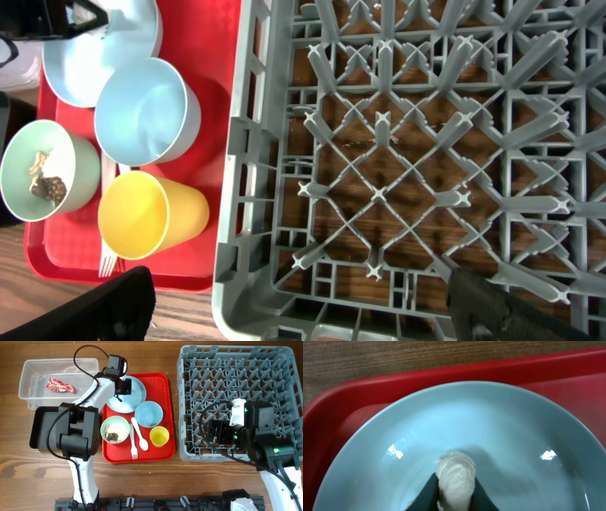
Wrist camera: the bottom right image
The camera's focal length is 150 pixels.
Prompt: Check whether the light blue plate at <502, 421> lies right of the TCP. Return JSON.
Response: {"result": true}

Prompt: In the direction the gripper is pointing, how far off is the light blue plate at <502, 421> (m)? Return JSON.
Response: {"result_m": 0.022}

